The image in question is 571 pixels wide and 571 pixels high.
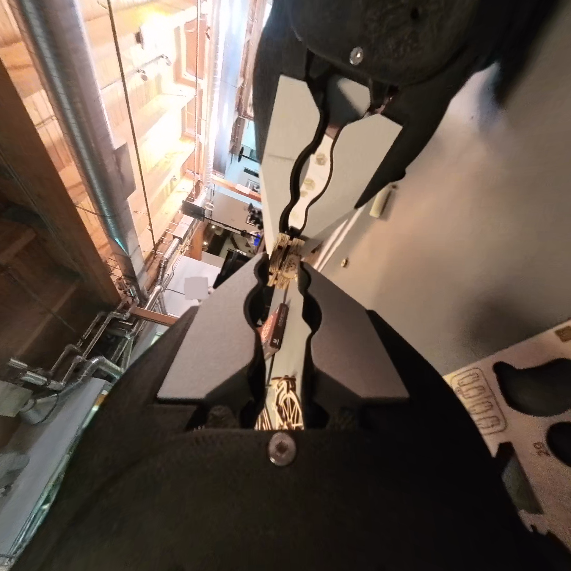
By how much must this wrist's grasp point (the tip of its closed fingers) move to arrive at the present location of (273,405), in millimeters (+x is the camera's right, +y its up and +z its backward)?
(-13, -141, -99)

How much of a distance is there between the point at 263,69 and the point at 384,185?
8.0cm

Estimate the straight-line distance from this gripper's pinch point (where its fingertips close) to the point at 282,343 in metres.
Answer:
0.305

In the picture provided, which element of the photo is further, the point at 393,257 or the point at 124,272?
the point at 124,272

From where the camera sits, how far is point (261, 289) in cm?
10.6

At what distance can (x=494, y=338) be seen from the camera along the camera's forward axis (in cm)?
9.9

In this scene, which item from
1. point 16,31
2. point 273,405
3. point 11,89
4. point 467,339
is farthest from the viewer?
point 16,31

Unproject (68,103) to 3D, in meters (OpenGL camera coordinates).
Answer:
(-1.880, 1.571, -2.073)

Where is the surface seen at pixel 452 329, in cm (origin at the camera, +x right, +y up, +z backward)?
(8.2, -2.2, -11.8)

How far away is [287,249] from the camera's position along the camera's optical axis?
14.2 centimetres

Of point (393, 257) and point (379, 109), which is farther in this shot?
point (393, 257)

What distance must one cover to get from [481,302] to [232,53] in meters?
6.945

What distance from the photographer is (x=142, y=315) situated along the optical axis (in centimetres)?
481.5

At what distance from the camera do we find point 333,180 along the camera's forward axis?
0.127m

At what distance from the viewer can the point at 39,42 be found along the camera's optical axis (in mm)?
1741

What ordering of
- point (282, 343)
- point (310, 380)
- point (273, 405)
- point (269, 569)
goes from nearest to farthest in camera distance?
1. point (269, 569)
2. point (310, 380)
3. point (273, 405)
4. point (282, 343)

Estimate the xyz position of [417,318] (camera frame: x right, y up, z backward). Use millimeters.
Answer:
(79, -20, -143)

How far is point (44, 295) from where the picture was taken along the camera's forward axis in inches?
136.12

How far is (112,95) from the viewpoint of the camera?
11.415 feet

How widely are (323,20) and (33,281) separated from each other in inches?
185.43

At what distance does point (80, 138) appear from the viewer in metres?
2.317

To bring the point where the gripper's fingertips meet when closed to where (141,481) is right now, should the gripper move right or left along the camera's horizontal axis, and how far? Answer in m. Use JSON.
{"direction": "left", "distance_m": 0.027}

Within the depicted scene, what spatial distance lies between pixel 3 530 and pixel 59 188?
14.370 ft

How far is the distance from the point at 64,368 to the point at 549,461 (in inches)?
212.96

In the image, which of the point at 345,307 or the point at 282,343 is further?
the point at 282,343

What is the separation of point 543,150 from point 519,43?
0.290ft

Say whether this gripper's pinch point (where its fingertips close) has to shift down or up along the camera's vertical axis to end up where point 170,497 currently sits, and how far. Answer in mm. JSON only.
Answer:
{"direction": "down", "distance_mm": 54}
